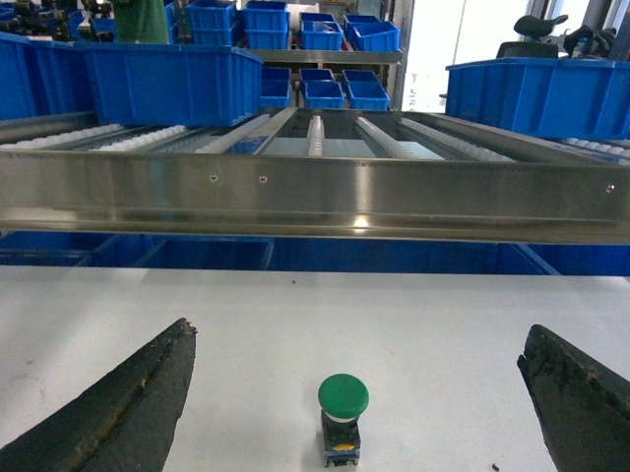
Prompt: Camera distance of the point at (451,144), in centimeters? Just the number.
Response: 77.3

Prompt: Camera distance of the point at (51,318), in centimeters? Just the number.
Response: 45.1

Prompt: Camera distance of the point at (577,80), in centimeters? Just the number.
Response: 85.8

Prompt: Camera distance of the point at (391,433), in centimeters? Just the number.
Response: 34.1

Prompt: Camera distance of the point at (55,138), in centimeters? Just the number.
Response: 67.6

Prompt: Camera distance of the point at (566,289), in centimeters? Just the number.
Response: 53.9

